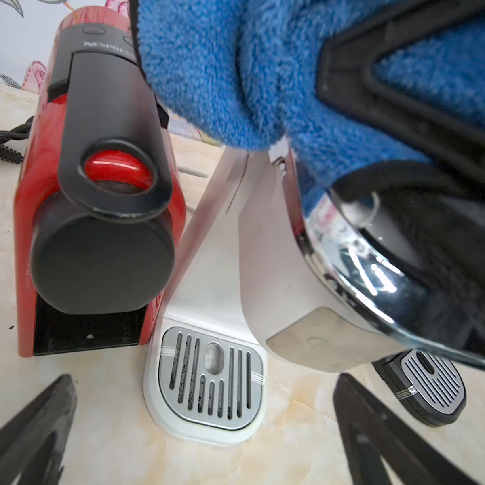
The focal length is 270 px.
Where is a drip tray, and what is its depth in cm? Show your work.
Pixel: (211, 371)
Edge pixels: (159, 367), (262, 393)
Apparent size = √((262 - 159)² + (393 - 367)²) = 106 px
True size ≈ 9.9 cm
Depth = focal length × true size / apparent size = 270 × 9.9 / 106 = 25.2 cm
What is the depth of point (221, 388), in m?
0.245
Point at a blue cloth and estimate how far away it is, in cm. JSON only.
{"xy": [475, 61], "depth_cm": 4.9}
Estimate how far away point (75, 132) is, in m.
0.103
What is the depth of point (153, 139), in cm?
12.1
